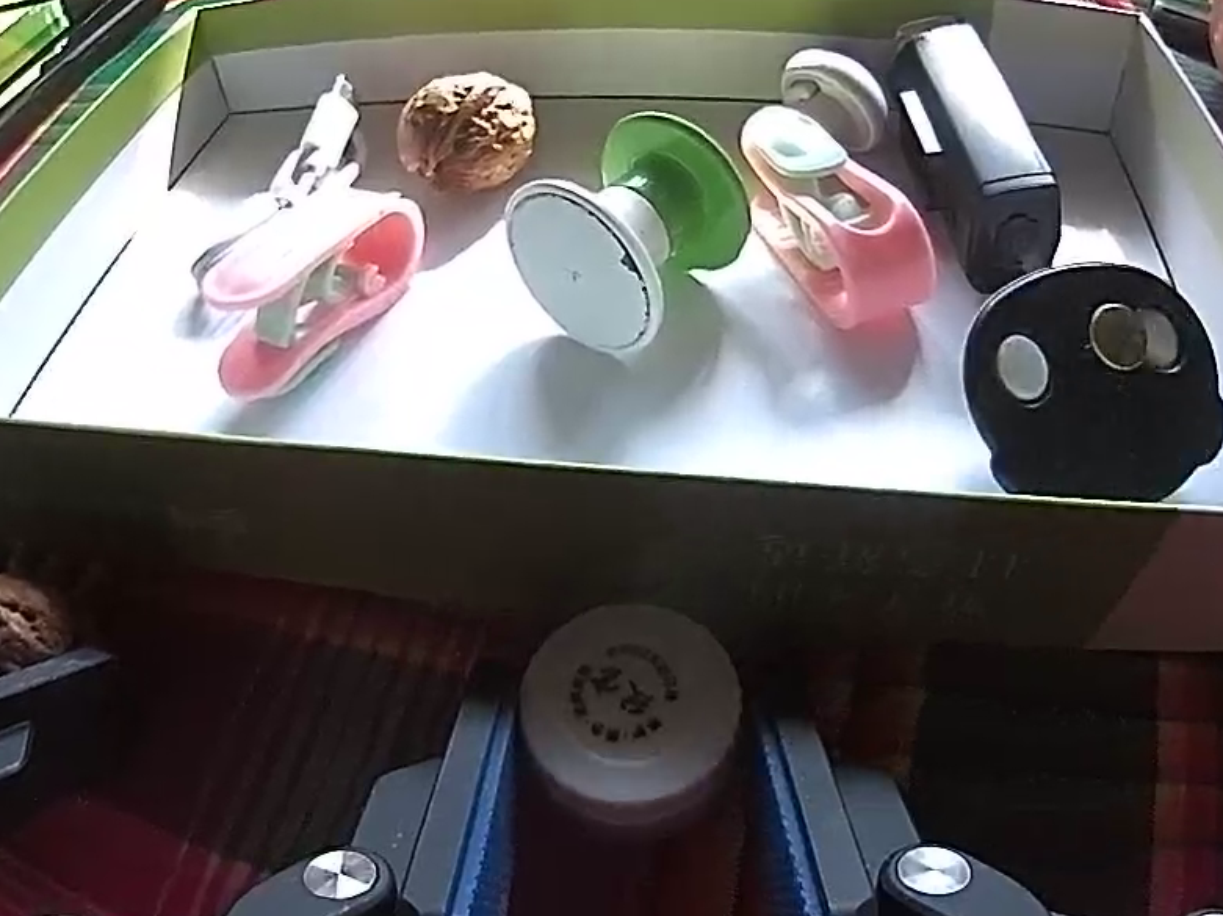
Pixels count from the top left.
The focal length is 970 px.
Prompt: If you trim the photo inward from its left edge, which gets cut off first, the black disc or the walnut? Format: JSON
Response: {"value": "the walnut"}

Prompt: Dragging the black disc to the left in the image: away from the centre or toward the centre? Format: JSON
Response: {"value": "toward the centre"}

